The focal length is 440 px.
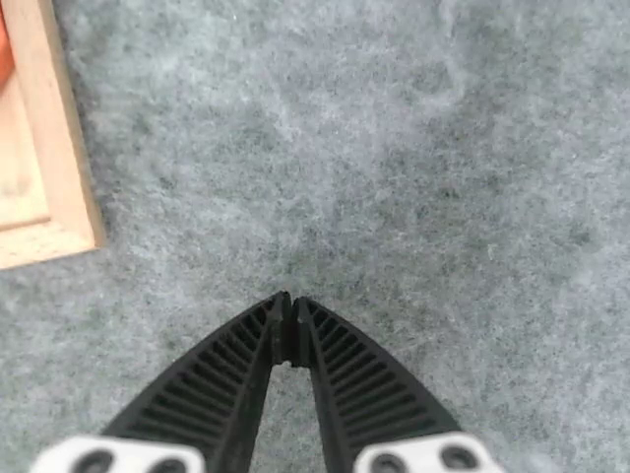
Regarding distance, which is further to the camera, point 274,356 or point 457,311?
point 457,311

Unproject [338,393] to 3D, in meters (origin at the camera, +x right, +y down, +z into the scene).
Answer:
(0.003, 0.033, 0.093)

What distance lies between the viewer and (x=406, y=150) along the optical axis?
14.0 cm

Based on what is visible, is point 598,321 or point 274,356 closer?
point 274,356

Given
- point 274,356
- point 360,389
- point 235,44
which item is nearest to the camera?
point 360,389

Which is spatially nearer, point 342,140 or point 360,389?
point 360,389

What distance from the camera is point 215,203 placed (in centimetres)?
13.4

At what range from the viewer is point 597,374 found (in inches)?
5.83

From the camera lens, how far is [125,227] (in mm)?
131

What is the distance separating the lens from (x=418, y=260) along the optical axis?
141 mm

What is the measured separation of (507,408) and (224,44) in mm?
145

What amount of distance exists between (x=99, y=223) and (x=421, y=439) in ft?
0.344

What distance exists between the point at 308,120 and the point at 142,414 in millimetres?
92

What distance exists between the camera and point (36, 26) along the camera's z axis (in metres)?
0.121

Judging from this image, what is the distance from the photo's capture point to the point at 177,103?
133mm

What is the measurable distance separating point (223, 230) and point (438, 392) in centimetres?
8.5

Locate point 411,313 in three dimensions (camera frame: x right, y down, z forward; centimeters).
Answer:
(2.8, 2.4, 14.0)

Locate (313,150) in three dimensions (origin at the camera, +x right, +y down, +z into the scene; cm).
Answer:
(-0.3, -2.7, 13.7)

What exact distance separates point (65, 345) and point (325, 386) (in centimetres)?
8.4

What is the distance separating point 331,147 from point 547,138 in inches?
2.82

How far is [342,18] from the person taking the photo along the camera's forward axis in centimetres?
13.8

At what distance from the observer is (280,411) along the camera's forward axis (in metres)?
0.136

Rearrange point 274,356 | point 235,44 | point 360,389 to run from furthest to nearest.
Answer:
point 235,44, point 274,356, point 360,389
